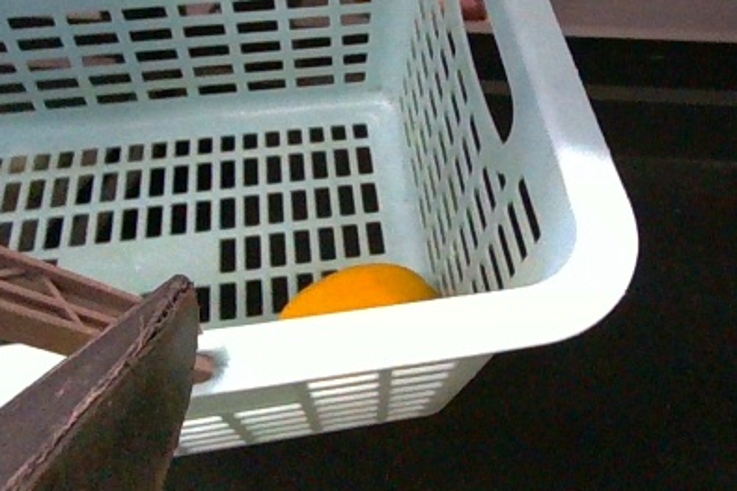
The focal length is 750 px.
Q: distance left right from fingers to the basket at (155, 43)? Tell me briefly.
A: 17.6 cm to the left, more or less.
Q: I want to know the distance between the gripper fingertips and the lemon at (362, 286). Tell me briefly.
A: approx 25.4 cm
Q: Along the gripper's pointing direction, how far is the fingertip plane from the basket at (155, 43)? Tell me briefly.
A: That'd be 32.9 cm.
